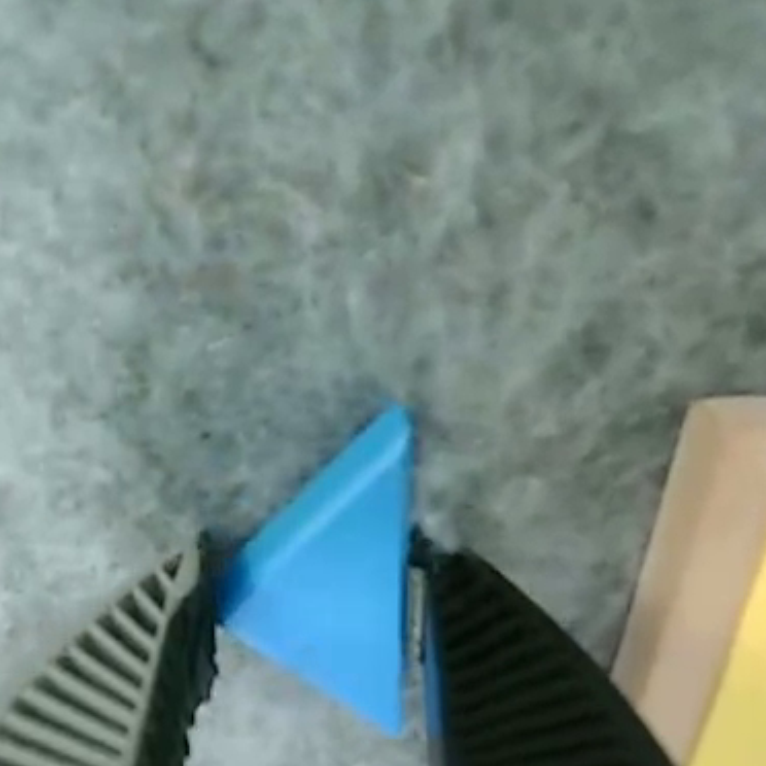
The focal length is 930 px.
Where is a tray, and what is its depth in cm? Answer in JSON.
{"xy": [727, 489], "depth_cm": 10.6}
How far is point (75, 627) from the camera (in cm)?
10.3
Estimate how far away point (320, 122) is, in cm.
8.9
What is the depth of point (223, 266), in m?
0.097
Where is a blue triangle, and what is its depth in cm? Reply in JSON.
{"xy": [332, 577], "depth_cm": 10.9}
